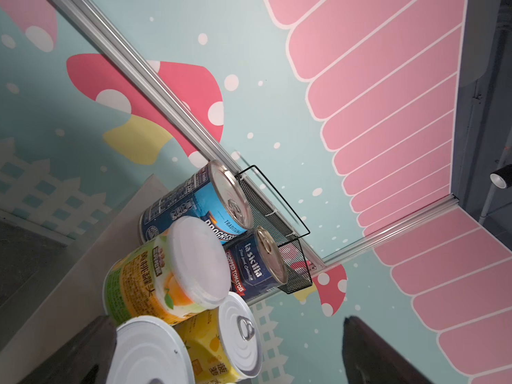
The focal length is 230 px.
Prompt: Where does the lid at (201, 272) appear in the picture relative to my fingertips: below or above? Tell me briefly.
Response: In the picture, the lid at (201, 272) is above the fingertips.

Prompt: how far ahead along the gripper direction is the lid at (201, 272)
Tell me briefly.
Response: Roughly 7.5 cm.

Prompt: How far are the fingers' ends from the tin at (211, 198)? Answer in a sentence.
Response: The fingertips are 14.5 cm from the tin at (211, 198).

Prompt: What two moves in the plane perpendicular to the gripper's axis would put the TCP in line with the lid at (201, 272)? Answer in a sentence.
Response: To center the lid at (201, 272) on the tool axis, the gripper moves 1.7 cm left and 4.1 cm down.

